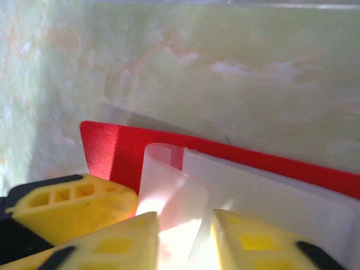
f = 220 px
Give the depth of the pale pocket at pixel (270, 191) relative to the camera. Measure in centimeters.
Its depth is about 8.4 centimeters.
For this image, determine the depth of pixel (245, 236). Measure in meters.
The depth is 0.071 meters.
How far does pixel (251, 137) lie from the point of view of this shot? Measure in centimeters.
Pixel (251, 137) sits about 9.1 centimeters away.
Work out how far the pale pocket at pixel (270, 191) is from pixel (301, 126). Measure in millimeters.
Estimated: 27 millimeters.
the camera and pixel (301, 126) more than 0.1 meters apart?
No
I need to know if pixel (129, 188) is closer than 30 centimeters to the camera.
Yes
